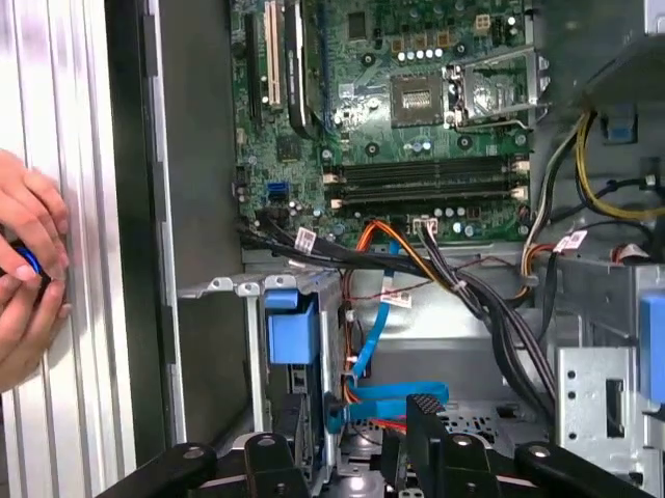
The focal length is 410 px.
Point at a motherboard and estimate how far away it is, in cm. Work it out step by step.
Location: (384, 109)
Edge pixels: (235, 122), (528, 122)
Size in pixels = 528 − 235 = 293 px
True size ≈ 24.3 cm
Distance from the camera = focal length × true size ÷ size in pixels = 410 × 24.3 ÷ 293 = 34.0 cm
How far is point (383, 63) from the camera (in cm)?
34.1
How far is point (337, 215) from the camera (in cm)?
35.2
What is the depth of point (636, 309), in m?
0.189
